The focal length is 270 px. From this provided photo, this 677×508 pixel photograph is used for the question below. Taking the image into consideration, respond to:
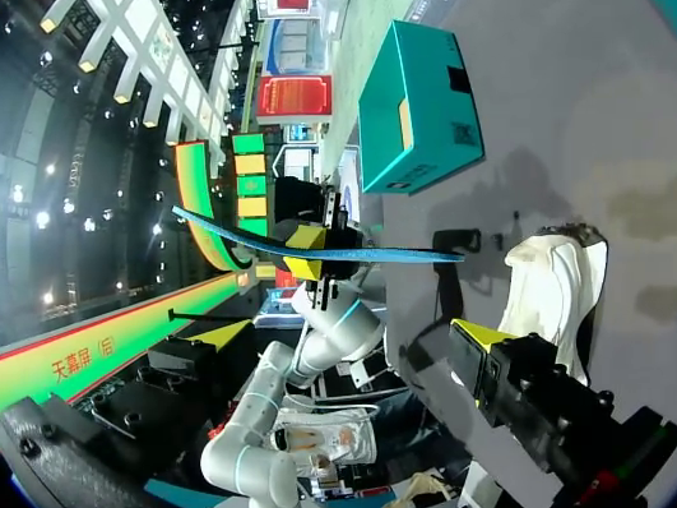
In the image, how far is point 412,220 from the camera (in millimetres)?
754

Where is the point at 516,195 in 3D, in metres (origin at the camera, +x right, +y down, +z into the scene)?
(0.265, -0.081, 0.332)

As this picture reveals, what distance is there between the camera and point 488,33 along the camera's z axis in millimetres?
293

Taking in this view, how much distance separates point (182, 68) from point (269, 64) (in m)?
2.588

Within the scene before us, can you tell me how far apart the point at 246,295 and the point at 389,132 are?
28.153 feet

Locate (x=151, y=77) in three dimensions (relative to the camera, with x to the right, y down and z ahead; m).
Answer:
(-4.715, -4.125, 4.344)

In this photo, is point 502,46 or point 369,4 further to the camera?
point 369,4

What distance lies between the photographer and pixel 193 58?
545.2 centimetres

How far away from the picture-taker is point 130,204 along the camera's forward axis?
509.1cm

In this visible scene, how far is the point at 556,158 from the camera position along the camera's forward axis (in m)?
0.243

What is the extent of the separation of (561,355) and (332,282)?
274 millimetres

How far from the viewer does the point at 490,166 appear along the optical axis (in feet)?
1.267

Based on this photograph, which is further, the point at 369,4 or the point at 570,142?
the point at 369,4

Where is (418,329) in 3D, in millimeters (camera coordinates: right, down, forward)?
(228, 222, 735)

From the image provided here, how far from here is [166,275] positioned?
6769 mm

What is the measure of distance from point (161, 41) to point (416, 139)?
762.2cm

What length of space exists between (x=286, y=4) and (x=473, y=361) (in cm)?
782.9

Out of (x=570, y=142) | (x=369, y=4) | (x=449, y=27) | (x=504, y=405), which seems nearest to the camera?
(x=504, y=405)

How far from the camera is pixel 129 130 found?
4.474 m

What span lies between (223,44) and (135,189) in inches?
208.89

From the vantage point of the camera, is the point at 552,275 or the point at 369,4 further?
the point at 369,4

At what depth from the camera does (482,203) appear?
1.384 ft

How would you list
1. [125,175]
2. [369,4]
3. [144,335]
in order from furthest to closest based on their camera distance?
1. [144,335]
2. [125,175]
3. [369,4]
